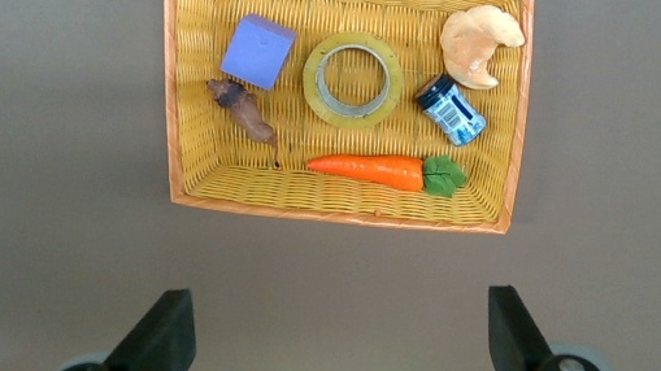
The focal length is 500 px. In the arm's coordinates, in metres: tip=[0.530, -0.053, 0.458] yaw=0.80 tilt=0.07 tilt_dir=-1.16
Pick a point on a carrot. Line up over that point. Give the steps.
Carrot: pixel (396, 171)
Going straight down, the gripper lands at: (372, 93)
Error right in the image ~ 0.028 m
Error up in the image ~ -0.092 m
Image right, in the arm's axes = (cos(yaw), sin(yaw)) = (cos(0.80), sin(0.80)) = (0.697, 0.717)
Image up, in the arm's axes = (-sin(yaw), cos(yaw)) = (-0.717, 0.697)
Move = error right * image right + error up * image up = 0.028 * (0.697, 0.717) + (-0.092) * (-0.717, 0.697) = (0.085, -0.044) m
Target = tip + move = (0.530, -0.053) + (0.085, -0.044) = (0.615, -0.097) m
Length of the move = sqrt(0.085**2 + (-0.044)**2) = 0.096 m
Lined up before moving (within 0.02 m)? 0.096 >= 0.02, so no
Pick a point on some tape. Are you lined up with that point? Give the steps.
Tape: pixel (342, 116)
Going straight down, the gripper lands at: (372, 93)
Error right in the image ~ -0.034 m
Error up in the image ~ -0.020 m
Image right, in the arm's axes = (cos(yaw), sin(yaw)) = (cos(0.80), sin(0.80)) = (0.697, 0.717)
Image up, in the arm's axes = (-sin(yaw), cos(yaw)) = (-0.717, 0.697)
Move = error right * image right + error up * image up = -0.034 * (0.697, 0.717) + (-0.020) * (-0.717, 0.697) = (-0.009, -0.038) m
Target = tip + move = (0.530, -0.053) + (-0.009, -0.038) = (0.521, -0.091) m
Length of the move = sqrt((-0.009)**2 + (-0.038)**2) = 0.039 m
Lined up (within 0.02 m)? 0.039 >= 0.02, so no
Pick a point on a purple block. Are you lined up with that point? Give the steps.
Purple block: pixel (261, 44)
Going straight down, the gripper lands at: (372, 93)
Error right in the image ~ -0.117 m
Error up in the image ~ 0.063 m
Image right, in the arm's axes = (cos(yaw), sin(yaw)) = (cos(0.80), sin(0.80)) = (0.697, 0.717)
Image up, in the arm's axes = (-sin(yaw), cos(yaw)) = (-0.717, 0.697)
Move = error right * image right + error up * image up = -0.117 * (0.697, 0.717) + 0.063 * (-0.717, 0.697) = (-0.127, -0.040) m
Target = tip + move = (0.530, -0.053) + (-0.127, -0.040) = (0.403, -0.093) m
Length of the move = sqrt((-0.127)**2 + (-0.040)**2) = 0.133 m
Lined up (within 0.02 m)? 0.133 >= 0.02, so no
